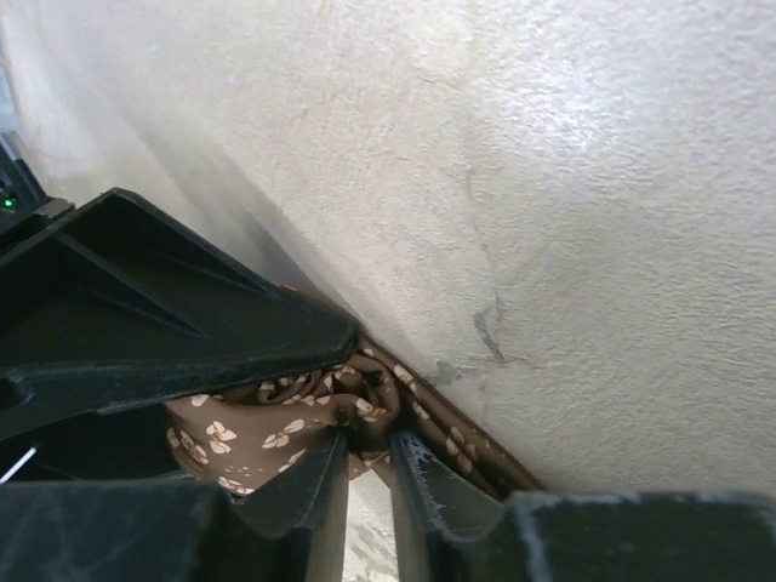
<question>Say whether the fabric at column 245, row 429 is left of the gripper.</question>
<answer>Yes</answer>
